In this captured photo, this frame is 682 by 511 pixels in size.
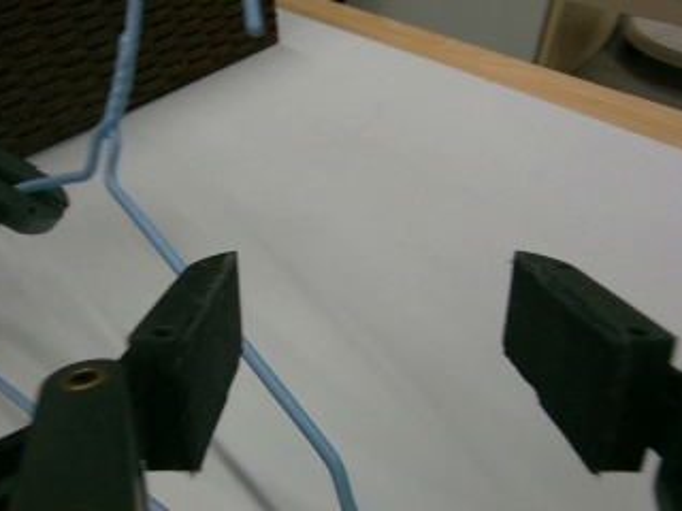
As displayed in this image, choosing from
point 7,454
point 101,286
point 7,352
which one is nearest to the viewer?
point 7,454

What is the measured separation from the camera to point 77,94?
1.208 ft

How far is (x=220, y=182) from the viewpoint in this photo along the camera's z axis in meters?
0.34

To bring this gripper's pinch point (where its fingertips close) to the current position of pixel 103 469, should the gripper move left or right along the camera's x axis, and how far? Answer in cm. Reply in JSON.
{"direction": "left", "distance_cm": 3.3}

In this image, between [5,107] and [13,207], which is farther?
[5,107]

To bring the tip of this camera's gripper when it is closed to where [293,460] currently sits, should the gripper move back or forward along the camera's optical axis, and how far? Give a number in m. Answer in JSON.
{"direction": "forward", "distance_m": 0.089}

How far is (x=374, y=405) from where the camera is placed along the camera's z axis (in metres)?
0.22

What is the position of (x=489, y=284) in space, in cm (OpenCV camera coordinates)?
(8.3, 1.6, 26.2)

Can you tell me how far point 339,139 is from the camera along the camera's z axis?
14.42 inches

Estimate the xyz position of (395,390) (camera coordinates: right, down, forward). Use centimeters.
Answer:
(2.6, 6.5, 22.2)

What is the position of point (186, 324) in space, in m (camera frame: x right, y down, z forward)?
(-0.024, 0.011, 0.072)

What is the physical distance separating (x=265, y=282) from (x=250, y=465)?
0.10 metres

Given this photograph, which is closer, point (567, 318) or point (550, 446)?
point (567, 318)

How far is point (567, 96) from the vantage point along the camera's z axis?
0.42 m

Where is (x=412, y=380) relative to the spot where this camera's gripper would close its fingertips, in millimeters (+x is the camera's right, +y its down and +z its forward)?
(28, 54, 113)

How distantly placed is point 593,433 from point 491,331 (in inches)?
6.80

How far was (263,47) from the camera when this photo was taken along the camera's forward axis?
0.48m

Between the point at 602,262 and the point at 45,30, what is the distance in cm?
41.0

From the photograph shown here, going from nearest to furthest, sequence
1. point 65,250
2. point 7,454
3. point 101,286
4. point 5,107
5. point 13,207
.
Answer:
point 7,454 → point 13,207 → point 101,286 → point 65,250 → point 5,107

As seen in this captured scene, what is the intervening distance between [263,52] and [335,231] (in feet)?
0.91

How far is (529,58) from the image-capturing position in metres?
1.36

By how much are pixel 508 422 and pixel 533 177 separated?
0.18 metres

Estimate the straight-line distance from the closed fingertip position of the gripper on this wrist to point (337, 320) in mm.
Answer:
141

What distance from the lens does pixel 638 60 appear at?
1.56 meters

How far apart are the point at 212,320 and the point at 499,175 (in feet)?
0.95

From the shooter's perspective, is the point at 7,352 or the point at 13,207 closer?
the point at 13,207

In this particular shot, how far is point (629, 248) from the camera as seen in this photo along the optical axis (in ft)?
0.91
